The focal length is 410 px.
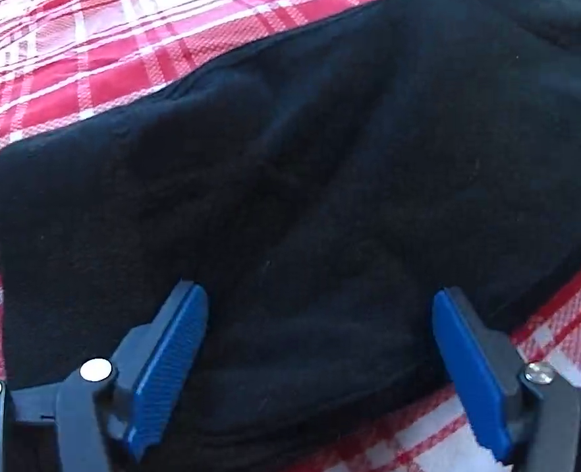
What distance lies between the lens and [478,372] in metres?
0.079

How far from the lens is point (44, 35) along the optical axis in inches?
8.97

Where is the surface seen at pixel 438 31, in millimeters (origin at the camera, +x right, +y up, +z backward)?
(70, 96, -164)

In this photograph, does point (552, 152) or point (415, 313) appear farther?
point (552, 152)

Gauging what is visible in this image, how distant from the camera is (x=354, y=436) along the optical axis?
0.106m

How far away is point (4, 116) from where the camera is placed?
17.1cm

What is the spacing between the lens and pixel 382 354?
107 millimetres

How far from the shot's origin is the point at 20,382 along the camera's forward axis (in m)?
0.093

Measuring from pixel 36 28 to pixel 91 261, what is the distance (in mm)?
252

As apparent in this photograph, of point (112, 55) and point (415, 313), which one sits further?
point (112, 55)

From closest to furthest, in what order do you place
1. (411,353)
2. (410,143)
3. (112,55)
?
(411,353) → (410,143) → (112,55)

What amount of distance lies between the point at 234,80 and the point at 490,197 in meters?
0.104

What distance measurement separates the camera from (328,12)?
208mm

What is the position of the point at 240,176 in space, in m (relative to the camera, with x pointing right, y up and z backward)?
(-0.016, 0.019, -0.126)

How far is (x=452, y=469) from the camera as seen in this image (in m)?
0.097

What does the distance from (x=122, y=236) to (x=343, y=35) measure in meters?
0.123

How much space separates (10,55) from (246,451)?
11.31 inches

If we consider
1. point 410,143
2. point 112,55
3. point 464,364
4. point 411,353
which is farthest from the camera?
point 112,55

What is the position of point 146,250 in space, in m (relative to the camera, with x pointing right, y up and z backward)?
(-0.043, -0.005, -0.115)

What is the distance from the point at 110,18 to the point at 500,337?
28.8cm

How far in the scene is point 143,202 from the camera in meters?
0.119

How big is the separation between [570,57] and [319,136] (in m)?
0.164

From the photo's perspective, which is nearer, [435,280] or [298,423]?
[298,423]
